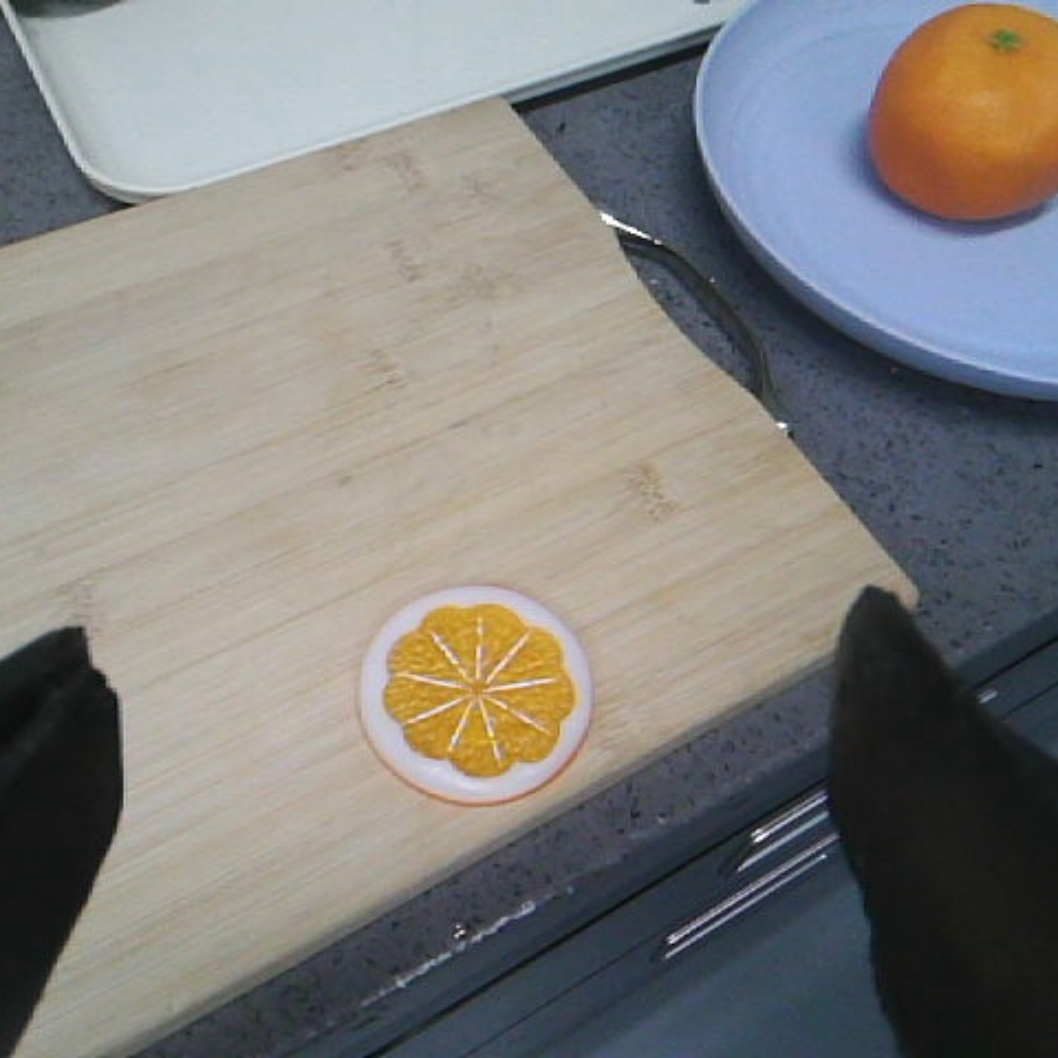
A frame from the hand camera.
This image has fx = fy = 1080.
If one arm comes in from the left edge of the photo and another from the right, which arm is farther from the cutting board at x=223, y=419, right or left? Right
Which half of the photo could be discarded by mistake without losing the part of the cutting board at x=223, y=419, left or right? Right
